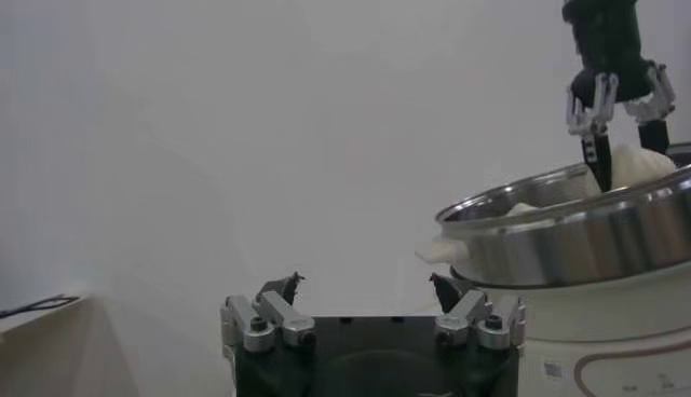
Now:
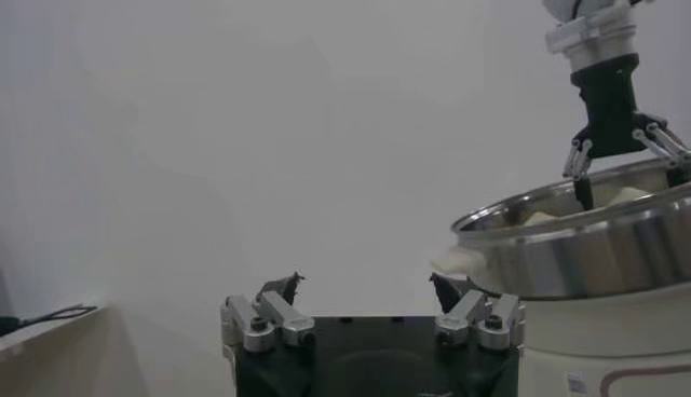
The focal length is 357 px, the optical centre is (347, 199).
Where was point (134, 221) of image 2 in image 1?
[117, 211]
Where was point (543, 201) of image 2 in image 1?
[525, 192]
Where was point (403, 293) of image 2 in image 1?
[388, 283]
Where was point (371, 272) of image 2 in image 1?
[358, 262]
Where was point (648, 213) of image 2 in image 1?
[623, 204]
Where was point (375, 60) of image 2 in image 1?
[362, 50]
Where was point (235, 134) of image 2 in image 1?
[221, 123]
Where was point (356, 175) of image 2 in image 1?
[343, 165]
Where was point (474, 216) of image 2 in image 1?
[458, 206]
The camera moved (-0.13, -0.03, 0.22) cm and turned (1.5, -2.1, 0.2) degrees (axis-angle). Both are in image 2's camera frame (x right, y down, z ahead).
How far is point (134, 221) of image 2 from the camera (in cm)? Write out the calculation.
In image 1: (117, 211)
Lens distortion: small
With the camera's turn undone = (117, 211) rotated by (-1.5, 2.1, -0.2) degrees = (135, 221)
Parallax in x = 135 - 134 = 1 px, too small to triangulate
Estimated depth ≈ 66.2 cm
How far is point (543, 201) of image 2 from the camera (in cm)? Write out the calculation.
In image 1: (525, 192)
Lens distortion: small
With the camera's turn undone = (525, 192) rotated by (-1.5, 2.1, -0.2) degrees = (542, 201)
Parallax in x = 542 - 543 = -1 px, too small to triangulate
Estimated depth ≈ 50.9 cm
